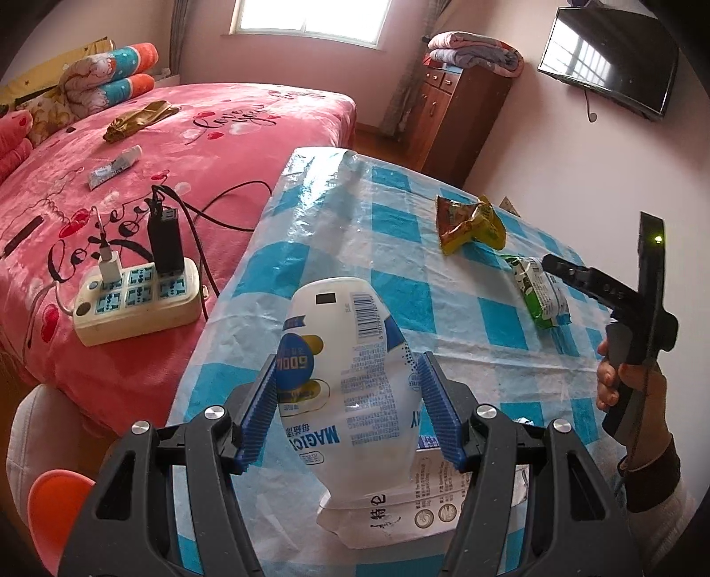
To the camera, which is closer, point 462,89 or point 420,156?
point 462,89

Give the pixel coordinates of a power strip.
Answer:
(138,298)

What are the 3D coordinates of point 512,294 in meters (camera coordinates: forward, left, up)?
(0.275, -0.187, -0.005)

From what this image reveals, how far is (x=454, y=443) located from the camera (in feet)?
0.224

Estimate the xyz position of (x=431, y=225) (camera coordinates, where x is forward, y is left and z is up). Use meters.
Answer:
(0.311, -0.098, 0.078)

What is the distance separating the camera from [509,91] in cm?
103.5

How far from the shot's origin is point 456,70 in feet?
3.552

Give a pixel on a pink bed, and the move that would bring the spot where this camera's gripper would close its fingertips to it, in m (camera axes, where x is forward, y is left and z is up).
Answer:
(187, 147), offset (0.399, 0.417, 0.398)

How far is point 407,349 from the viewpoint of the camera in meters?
0.115

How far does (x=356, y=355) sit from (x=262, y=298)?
0.333ft

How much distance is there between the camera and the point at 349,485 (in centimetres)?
8.7

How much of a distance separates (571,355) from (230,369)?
0.352 metres

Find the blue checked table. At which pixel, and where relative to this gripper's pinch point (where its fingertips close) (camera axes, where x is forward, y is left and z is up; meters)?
(400,231), offset (0.152, -0.053, 0.097)

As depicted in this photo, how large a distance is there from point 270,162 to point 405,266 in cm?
41.2

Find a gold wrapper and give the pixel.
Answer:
(138, 120)

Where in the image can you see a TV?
(608, 58)

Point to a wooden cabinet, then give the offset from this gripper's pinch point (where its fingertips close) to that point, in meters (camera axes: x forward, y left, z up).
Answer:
(457, 116), offset (1.100, -0.608, 1.024)

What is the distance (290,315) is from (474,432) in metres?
0.081

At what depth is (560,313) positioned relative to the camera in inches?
9.79

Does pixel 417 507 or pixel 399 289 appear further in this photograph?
pixel 399 289

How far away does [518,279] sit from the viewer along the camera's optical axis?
28.1 cm

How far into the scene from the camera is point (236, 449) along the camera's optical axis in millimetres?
63

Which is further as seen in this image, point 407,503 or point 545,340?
point 545,340
